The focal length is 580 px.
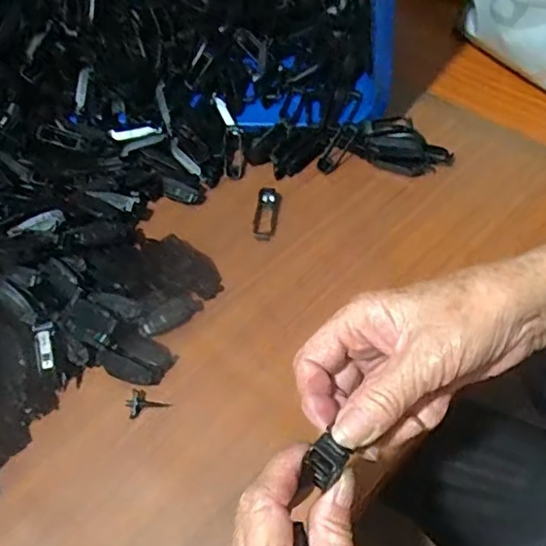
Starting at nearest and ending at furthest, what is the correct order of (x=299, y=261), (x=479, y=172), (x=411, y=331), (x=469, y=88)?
(x=411, y=331) → (x=299, y=261) → (x=479, y=172) → (x=469, y=88)

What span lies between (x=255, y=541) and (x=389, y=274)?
305 mm

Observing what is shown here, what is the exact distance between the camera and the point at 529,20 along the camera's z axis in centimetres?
58.3

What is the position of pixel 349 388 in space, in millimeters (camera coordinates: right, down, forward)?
(40, 60, 303)

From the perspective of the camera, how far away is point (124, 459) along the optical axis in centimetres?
41.8

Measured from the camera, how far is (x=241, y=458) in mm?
413

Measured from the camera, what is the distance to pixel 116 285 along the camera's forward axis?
48.0cm

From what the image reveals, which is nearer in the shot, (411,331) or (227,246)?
(411,331)

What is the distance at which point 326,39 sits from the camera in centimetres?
64.5

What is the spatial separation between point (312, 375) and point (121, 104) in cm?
42.1

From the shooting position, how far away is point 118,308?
459mm

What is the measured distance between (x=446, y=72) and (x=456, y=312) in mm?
502

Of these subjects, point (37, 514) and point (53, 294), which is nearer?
point (37, 514)

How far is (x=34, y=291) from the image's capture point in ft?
1.527

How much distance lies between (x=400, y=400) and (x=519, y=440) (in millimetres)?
508

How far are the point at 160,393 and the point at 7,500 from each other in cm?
12.5

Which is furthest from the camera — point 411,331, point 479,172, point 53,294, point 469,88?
point 469,88

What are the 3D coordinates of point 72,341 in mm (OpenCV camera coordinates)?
(-158, 54, 462)

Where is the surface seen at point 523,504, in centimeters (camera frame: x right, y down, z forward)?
(29.0, 26.7, 67.1)

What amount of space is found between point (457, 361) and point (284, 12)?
0.514 m

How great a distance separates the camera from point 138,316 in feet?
1.506

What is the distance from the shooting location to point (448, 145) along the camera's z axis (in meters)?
0.594
